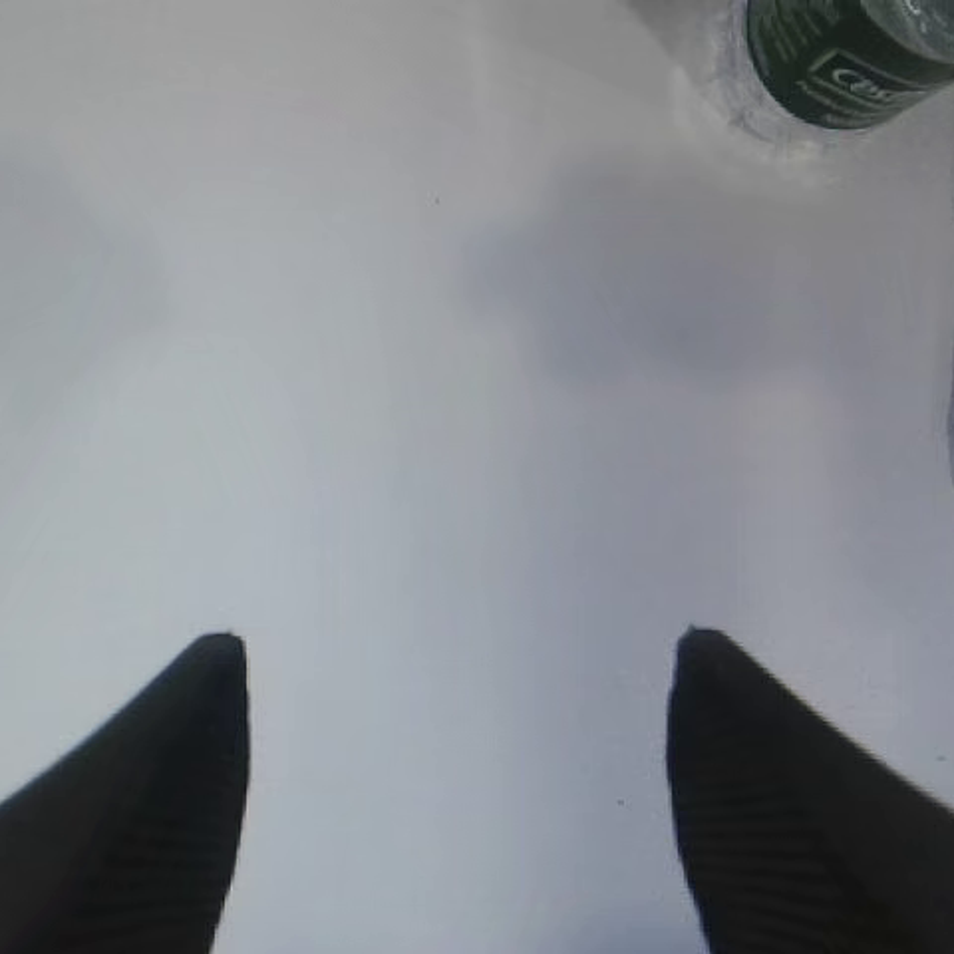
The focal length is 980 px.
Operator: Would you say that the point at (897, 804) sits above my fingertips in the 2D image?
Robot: no
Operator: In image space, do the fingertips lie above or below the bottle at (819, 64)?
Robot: below
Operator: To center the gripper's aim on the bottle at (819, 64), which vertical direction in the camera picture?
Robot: up
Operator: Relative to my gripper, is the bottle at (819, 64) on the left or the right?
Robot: right
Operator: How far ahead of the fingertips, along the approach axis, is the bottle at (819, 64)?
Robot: 179 millimeters
